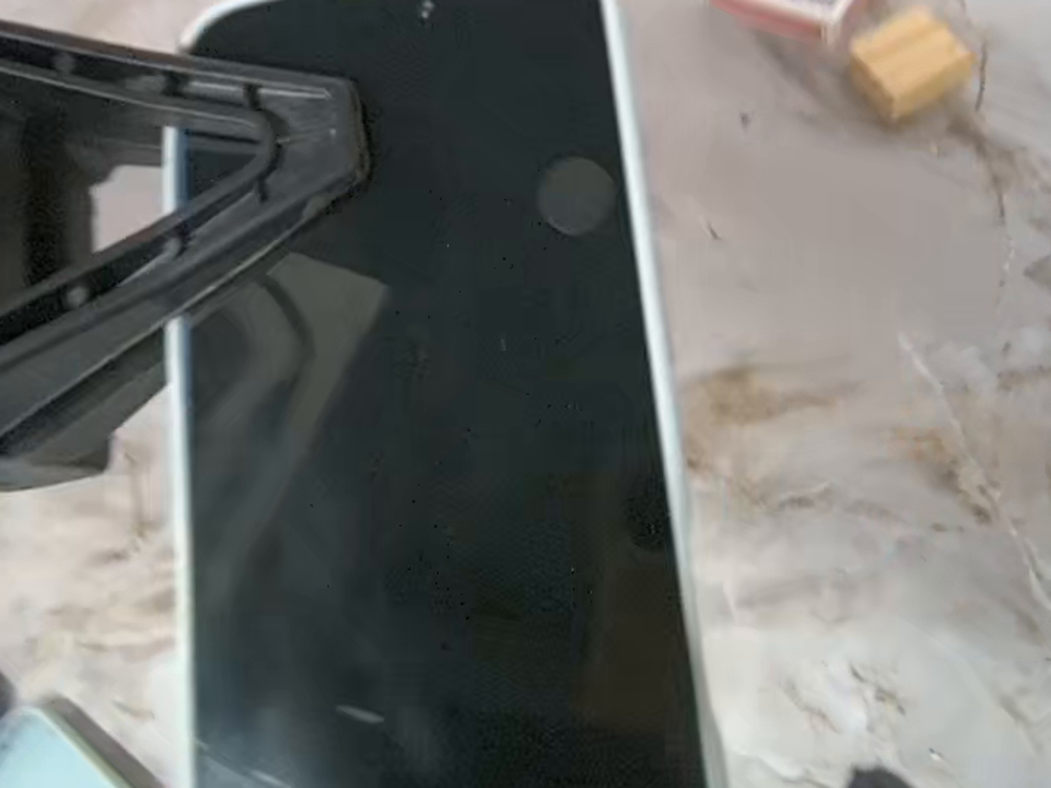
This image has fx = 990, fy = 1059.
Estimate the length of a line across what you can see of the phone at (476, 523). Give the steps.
Actual size ≈ 7.3 cm
Edges: (180, 549), (681, 506)
Size in the image = √((681 - 180)² + (549 - 506)²) = 503 px
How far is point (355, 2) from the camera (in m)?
0.161
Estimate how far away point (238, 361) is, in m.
0.153
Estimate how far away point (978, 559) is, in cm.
28.8
